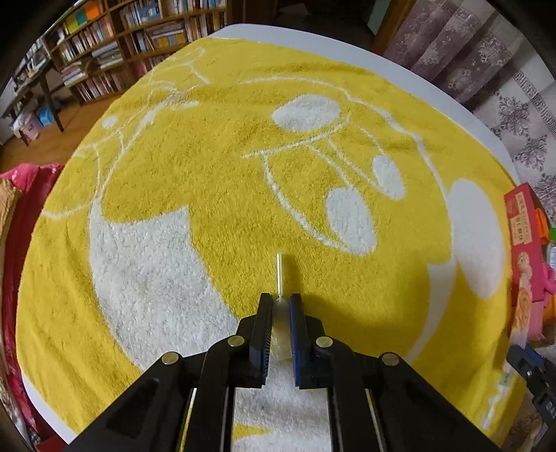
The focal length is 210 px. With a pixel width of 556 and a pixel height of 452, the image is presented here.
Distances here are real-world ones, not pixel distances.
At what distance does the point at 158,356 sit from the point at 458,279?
248 mm

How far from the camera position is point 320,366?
71 millimetres

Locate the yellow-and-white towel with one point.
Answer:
(215, 181)

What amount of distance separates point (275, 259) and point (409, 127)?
0.743 ft

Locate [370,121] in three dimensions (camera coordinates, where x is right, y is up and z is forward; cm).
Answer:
(9.4, 13.1, 18.6)

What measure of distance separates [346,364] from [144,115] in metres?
0.264

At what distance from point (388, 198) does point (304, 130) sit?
9.3 cm

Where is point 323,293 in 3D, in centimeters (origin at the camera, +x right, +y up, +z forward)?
(2.6, -3.1, 13.1)

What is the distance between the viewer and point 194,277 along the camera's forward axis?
4.92 inches

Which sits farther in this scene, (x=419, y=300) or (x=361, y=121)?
(x=361, y=121)

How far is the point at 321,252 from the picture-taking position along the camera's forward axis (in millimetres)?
139

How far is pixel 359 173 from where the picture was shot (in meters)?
0.163

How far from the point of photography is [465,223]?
6.58 inches

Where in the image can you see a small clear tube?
(279,274)

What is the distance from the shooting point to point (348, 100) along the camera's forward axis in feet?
0.635

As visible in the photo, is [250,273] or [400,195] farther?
[400,195]

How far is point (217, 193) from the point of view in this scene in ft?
0.470

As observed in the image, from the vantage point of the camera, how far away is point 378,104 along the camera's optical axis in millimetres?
201
